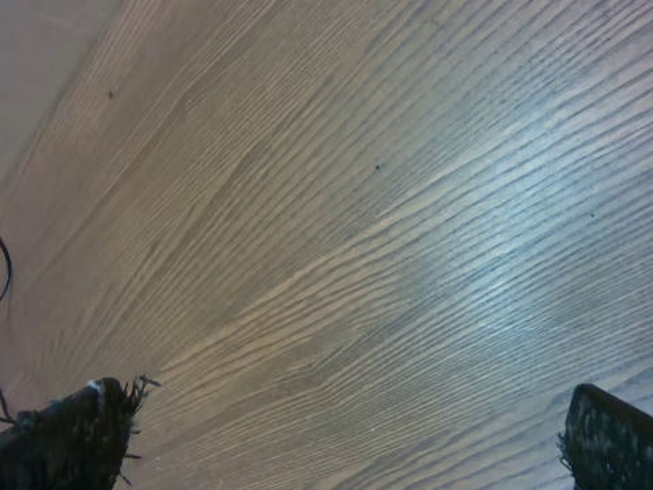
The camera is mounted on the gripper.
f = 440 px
I need to know which is nearer the camera, the surface at (226, 158) or the surface at (346, 55). surface at (346, 55)
Work out how far the surface at (476, 174) is from the camera's viewpoint. [m] Leave out the unit. 0.293
how far apart the surface at (346, 55) and the surface at (621, 222)
[m] Leave out the unit. 0.229
Is the surface at (170, 263) more than 0.3m from where the picture was taken? yes
Looking at this photo, what's the depth of the surface at (380, 45) (m)? Leave out the unit. 0.327
Depth to the surface at (614, 360), please. [m] Leave out the unit. 0.252
